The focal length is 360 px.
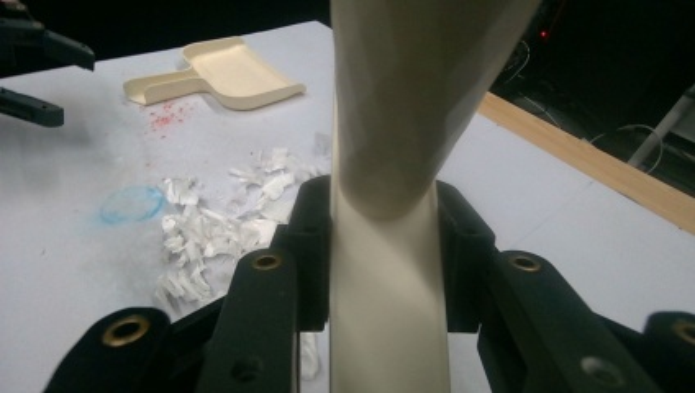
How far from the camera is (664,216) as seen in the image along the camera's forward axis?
356 mm

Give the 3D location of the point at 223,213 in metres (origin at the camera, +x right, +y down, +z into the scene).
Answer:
(-0.102, 0.014, 0.295)

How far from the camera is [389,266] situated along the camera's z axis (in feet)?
0.277

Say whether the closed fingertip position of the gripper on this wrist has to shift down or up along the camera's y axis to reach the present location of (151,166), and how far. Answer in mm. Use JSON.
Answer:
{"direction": "up", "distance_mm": 35}

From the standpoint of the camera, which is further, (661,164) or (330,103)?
(661,164)

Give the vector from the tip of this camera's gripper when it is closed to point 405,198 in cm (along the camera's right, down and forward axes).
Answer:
(0.5, -0.6, -2.5)

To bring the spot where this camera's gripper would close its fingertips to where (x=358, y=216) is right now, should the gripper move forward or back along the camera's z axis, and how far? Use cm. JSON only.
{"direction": "back", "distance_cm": 2.1}

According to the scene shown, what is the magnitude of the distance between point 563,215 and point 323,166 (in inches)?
8.94

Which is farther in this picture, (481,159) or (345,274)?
(481,159)

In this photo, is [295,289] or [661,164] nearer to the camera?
[295,289]

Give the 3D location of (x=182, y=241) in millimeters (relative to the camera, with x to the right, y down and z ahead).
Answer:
(-124, 34, 268)

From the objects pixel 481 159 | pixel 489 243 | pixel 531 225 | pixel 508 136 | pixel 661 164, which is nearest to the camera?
pixel 489 243

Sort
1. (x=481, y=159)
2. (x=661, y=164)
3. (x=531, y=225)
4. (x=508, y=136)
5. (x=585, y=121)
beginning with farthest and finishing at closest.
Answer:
1. (x=585, y=121)
2. (x=661, y=164)
3. (x=508, y=136)
4. (x=481, y=159)
5. (x=531, y=225)

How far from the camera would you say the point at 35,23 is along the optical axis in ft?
1.045

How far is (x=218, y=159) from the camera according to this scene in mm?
347

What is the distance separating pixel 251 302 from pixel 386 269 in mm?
34

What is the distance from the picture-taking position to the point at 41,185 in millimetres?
307

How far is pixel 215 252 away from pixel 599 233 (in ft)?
1.057

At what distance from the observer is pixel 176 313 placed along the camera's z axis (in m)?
0.232

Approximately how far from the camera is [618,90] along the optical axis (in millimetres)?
1407

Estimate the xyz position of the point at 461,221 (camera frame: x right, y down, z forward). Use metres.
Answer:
(0.027, 0.006, 0.083)

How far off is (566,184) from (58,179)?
0.479 m

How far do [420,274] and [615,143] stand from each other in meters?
1.782

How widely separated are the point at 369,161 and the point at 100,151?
365 mm

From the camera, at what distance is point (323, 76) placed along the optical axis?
19.15 inches

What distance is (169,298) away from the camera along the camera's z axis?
24.0cm

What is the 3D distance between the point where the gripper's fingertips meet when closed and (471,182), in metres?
0.261
